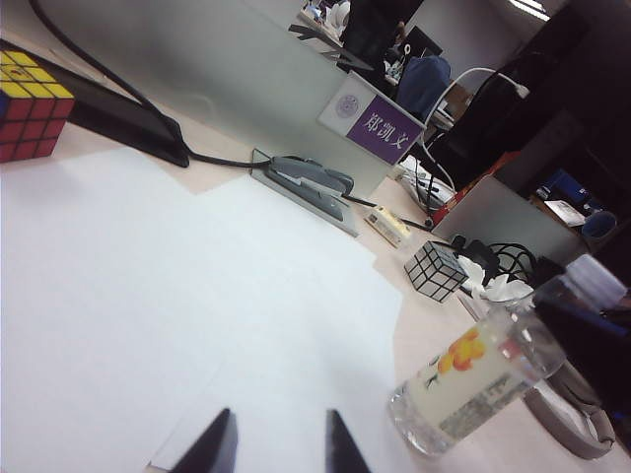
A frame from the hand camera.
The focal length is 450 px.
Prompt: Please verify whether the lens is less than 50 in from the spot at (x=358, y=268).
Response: yes

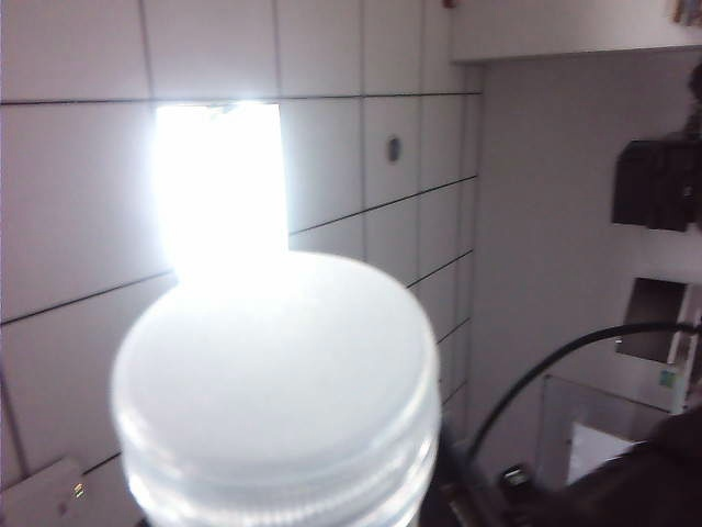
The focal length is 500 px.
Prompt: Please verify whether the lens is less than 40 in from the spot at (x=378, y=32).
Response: no

